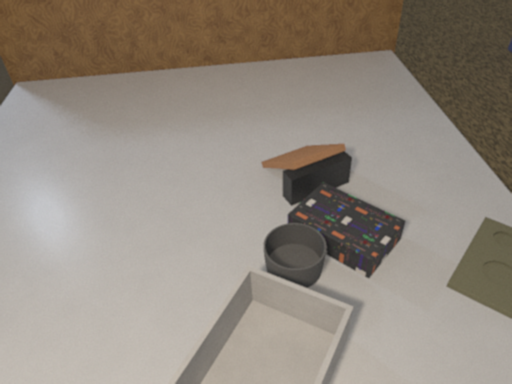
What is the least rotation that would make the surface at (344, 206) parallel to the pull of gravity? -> 90 deg
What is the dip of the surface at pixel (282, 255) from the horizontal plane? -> 0 deg
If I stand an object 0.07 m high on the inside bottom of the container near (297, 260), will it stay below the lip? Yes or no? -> no
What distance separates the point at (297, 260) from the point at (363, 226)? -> 0.12 m
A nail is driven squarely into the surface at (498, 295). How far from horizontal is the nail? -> 90 deg
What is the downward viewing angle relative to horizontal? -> 41 deg
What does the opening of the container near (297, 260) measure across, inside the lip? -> 0.09 m
